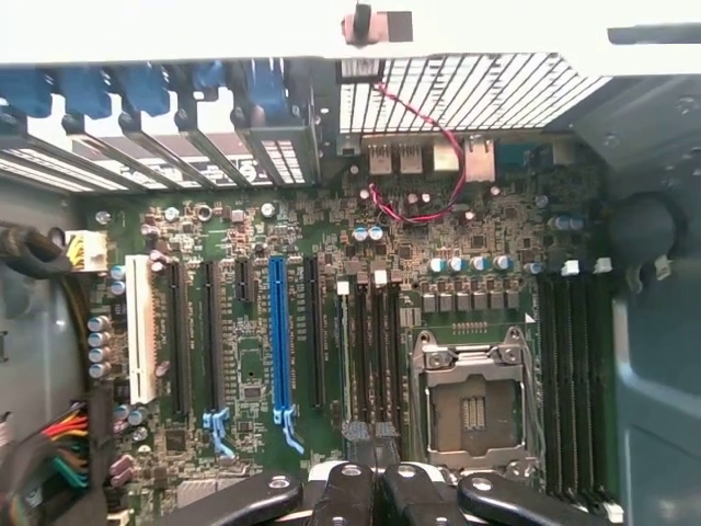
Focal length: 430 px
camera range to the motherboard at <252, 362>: 0.264 meters
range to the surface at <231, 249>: 0.264 meters
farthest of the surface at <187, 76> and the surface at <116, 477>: The surface at <116, 477>
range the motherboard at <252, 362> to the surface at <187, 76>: 0.169 meters
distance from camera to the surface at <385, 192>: 0.265 meters
